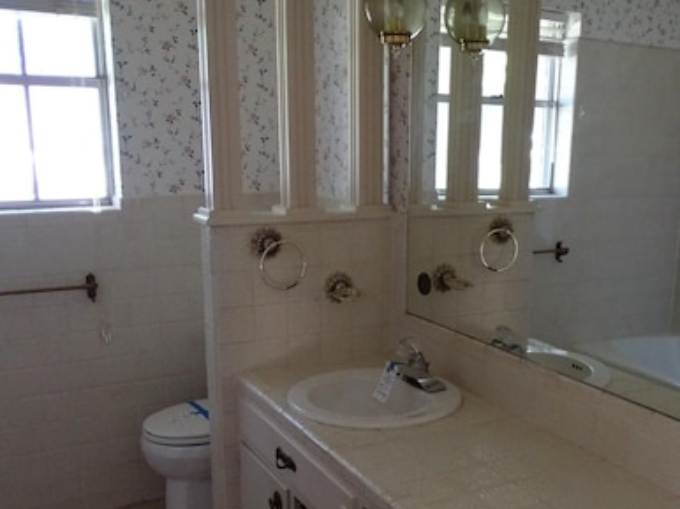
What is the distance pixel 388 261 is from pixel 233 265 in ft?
1.65

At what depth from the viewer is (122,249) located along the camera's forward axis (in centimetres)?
294

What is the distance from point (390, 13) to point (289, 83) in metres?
0.38

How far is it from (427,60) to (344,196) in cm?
59

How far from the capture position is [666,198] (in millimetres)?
1605

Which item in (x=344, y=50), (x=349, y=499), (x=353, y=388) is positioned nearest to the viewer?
(x=349, y=499)

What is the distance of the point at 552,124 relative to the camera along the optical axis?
6.11 feet

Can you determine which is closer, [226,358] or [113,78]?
[226,358]

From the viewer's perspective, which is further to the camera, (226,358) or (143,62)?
(143,62)

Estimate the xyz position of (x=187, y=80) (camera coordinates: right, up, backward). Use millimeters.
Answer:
(-569, 657, -2936)

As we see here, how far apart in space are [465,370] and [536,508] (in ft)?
2.36

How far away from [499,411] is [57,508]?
1998mm

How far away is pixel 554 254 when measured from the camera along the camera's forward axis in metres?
1.87

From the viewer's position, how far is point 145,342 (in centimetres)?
302

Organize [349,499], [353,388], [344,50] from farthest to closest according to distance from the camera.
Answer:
1. [344,50]
2. [353,388]
3. [349,499]

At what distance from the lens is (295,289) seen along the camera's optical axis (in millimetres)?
2279

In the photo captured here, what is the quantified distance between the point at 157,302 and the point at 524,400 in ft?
5.66

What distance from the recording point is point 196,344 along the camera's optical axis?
3109 mm

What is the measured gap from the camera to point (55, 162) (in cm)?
291

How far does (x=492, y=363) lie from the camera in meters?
1.90

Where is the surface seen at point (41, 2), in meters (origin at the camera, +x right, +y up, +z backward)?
(-1.04, 0.88, -2.80)

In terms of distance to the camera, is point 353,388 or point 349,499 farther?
point 353,388

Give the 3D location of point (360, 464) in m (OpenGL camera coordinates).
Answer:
(0.04, -0.44, -1.53)
